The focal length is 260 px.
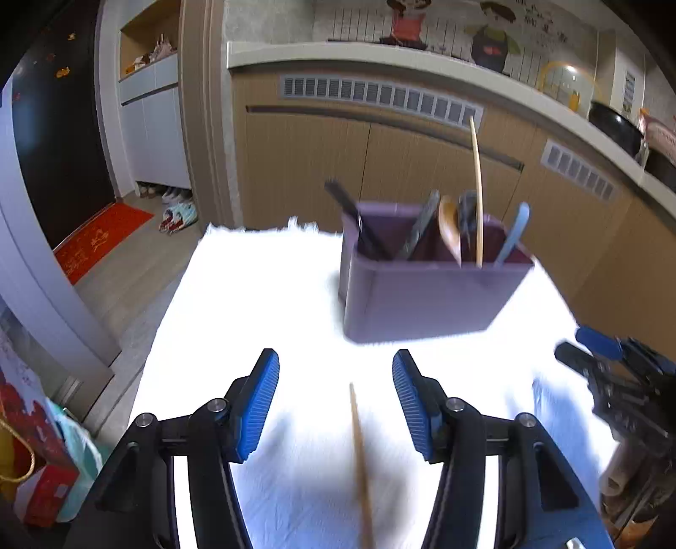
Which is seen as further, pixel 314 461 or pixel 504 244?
pixel 504 244

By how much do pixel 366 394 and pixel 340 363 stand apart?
0.04 meters

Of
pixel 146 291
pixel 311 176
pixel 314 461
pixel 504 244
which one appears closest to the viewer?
pixel 314 461

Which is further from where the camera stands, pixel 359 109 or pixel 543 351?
pixel 359 109

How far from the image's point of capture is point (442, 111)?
20.49 inches

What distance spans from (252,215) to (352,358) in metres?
0.95

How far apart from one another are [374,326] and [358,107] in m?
0.65

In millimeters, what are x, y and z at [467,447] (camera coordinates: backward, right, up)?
(-55, 36, -44)

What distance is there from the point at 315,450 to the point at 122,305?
1125mm

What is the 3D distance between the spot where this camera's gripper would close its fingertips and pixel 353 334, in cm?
11.4

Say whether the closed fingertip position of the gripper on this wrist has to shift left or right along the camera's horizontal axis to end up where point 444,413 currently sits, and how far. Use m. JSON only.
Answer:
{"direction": "right", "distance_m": 0.035}

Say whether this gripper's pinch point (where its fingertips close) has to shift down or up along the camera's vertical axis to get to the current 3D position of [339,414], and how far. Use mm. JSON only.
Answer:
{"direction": "down", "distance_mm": 73}

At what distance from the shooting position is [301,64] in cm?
54.8

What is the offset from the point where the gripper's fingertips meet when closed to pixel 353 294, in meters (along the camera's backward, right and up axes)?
(-0.077, 0.014, 0.029)

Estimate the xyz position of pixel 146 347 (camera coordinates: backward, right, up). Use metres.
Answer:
(-0.736, -0.684, -0.217)

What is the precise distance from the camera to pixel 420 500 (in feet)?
0.49

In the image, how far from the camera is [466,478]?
45 millimetres

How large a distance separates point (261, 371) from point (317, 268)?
0.769 ft

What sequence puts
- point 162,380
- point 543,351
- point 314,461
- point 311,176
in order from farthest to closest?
point 311,176
point 543,351
point 162,380
point 314,461

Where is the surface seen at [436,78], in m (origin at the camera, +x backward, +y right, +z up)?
(-0.462, 0.251, 0.526)

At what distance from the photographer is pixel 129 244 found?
1.12 m

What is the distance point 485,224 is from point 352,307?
0.18 m

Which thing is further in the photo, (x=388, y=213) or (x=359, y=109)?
(x=359, y=109)

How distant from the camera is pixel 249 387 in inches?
3.40

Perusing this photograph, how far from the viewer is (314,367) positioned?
0.23 m

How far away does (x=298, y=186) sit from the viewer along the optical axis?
0.86 m

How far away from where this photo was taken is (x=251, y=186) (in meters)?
0.93
